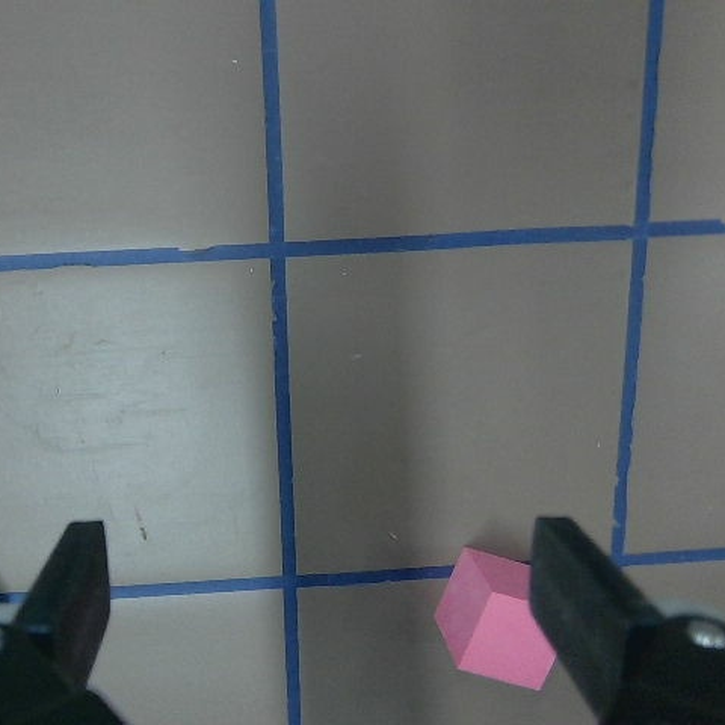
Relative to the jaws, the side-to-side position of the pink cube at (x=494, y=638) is thirteen centimetres right.
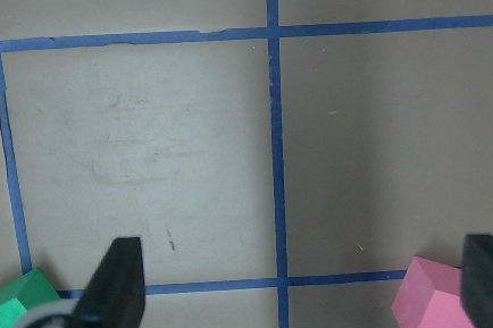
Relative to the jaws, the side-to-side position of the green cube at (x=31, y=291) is twenty-three centimetres left.
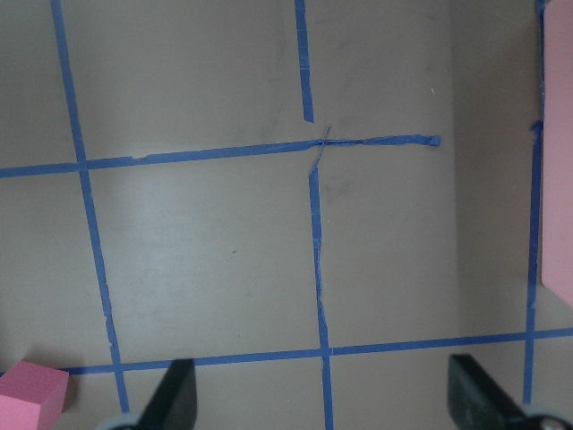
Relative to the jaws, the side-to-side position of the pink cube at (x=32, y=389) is twenty-nine centimetres left.
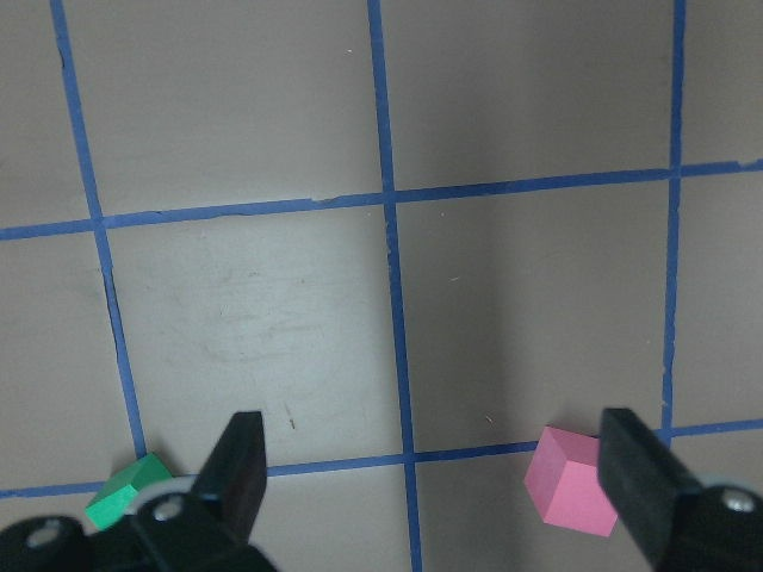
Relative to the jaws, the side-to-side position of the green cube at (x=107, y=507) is twenty-five centimetres left.
